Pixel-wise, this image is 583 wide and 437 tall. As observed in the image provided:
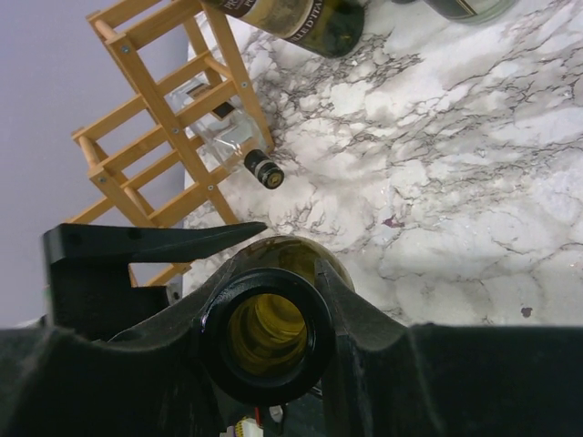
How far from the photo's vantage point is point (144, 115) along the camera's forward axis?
2.471 feet

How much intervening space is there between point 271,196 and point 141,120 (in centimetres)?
39.2

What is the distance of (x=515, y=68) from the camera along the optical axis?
299 mm

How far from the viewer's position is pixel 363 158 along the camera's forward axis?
1.372 ft

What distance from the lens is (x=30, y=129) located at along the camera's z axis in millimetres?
627

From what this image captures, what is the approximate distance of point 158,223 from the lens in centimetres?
51.0

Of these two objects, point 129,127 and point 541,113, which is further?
point 129,127

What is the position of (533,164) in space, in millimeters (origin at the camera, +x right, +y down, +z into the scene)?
(196, -46, 289)

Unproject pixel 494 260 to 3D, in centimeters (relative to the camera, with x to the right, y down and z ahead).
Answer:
(17.5, 3.5, 31.1)

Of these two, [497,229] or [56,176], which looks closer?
[497,229]

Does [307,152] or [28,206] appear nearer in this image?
[307,152]

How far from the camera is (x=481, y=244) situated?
12.58 inches

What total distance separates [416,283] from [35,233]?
65.0 centimetres

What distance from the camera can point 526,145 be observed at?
0.961 feet

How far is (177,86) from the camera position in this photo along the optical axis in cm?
51.7

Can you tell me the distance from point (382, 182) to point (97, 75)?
0.621 metres

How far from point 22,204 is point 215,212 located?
0.335 meters

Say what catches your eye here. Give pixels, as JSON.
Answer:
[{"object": "clear bottle", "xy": [223, 137]}]
